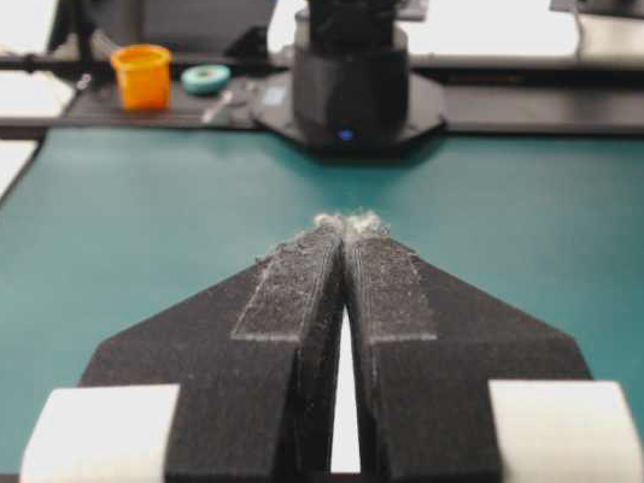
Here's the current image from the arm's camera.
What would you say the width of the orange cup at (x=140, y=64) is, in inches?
I'd put it at 2.2 inches.
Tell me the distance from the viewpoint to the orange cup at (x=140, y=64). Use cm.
88.0 centimeters from the camera.
